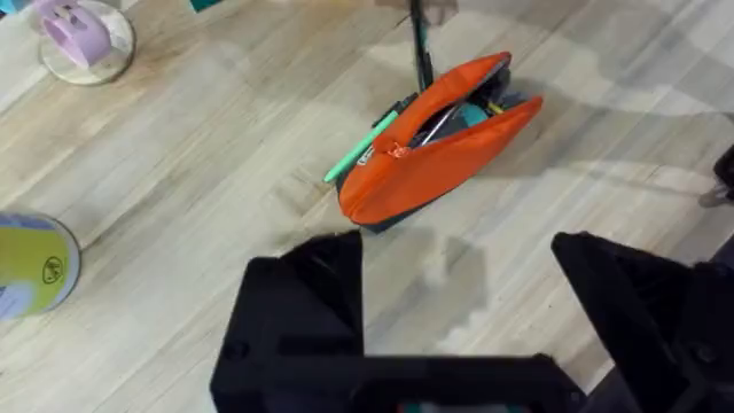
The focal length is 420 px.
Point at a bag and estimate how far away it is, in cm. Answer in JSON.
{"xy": [408, 170], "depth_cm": 38.7}
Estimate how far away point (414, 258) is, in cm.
46.5
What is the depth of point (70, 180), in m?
0.461
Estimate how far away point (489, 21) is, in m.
0.502
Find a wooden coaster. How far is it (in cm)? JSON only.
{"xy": [110, 67], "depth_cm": 46.9}
